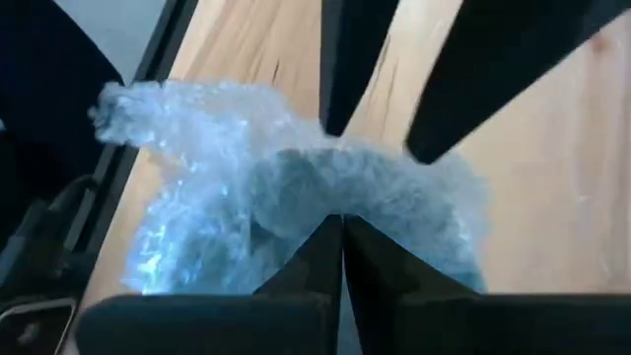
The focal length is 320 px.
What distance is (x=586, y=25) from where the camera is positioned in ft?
0.197

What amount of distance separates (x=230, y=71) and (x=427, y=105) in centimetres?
15.9

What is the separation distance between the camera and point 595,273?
0.636 ft

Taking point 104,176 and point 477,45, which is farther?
point 104,176

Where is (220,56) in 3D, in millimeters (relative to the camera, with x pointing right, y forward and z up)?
(-62, 209, 80)

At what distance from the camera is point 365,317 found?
0.078 meters

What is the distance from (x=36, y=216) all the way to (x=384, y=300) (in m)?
0.161

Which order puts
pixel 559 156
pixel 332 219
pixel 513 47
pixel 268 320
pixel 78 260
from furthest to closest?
pixel 559 156 > pixel 78 260 > pixel 332 219 > pixel 513 47 > pixel 268 320

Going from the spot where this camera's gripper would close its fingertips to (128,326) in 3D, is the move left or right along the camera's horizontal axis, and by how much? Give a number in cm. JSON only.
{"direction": "left", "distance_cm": 3.1}

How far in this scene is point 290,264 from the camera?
0.228 ft

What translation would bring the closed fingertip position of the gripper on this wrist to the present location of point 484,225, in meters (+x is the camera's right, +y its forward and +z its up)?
(0.092, 0.086, -0.010)

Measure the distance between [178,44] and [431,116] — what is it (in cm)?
19.0

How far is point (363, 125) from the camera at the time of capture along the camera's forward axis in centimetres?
20.4

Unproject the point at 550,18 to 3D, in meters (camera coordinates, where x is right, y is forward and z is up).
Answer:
(0.044, 0.060, 0.030)

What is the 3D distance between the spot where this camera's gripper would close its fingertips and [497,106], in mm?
60

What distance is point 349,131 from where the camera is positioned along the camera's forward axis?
20.3 cm

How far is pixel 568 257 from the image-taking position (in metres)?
0.195

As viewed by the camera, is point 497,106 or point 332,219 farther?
point 332,219

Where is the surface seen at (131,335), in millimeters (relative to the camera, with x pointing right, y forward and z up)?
(-20, 35, -17)

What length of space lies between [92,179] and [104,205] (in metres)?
0.017

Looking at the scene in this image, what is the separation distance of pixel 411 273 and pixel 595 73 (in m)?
0.265

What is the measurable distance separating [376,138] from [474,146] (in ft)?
0.216

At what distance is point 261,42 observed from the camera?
0.214 metres

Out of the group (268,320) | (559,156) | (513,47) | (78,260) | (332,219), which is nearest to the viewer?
(268,320)

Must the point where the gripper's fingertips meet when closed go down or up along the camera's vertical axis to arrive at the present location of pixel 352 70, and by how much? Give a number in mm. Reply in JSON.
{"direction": "up", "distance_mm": 40}

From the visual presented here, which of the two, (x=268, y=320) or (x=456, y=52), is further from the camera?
(x=456, y=52)

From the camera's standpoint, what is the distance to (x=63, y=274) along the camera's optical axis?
0.519 ft
